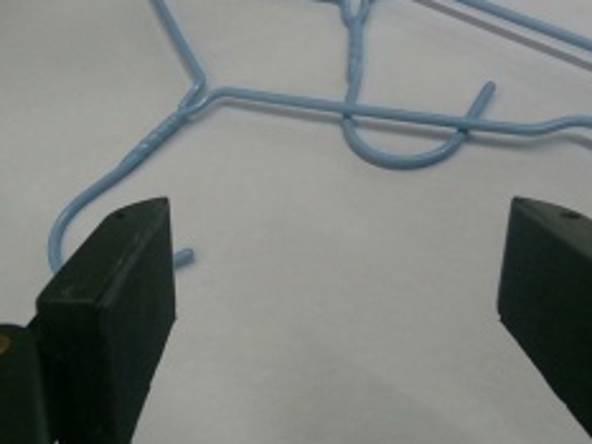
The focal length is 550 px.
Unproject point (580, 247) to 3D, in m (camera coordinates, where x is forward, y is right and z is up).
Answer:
(0.082, 0.042, -0.004)

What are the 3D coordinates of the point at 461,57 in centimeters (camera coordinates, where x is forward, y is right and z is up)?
(23.1, 6.9, 6.9)

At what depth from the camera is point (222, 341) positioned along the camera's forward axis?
184 millimetres

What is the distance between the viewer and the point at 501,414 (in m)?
0.159

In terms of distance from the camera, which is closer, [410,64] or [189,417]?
[189,417]

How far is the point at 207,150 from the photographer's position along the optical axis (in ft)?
0.743

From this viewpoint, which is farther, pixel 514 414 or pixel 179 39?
pixel 179 39

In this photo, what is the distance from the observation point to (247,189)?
0.701 ft

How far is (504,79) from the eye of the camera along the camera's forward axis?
221mm

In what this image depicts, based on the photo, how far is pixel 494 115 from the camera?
0.213m

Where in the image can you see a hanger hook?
(57, 242)

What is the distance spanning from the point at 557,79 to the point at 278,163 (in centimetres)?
11.4

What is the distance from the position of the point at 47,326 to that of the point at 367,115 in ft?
0.567

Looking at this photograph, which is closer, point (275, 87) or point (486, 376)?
point (486, 376)

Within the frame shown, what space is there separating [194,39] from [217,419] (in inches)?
7.02

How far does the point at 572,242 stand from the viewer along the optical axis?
8.3cm

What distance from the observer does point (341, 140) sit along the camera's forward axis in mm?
219

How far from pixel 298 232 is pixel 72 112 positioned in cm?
12.8
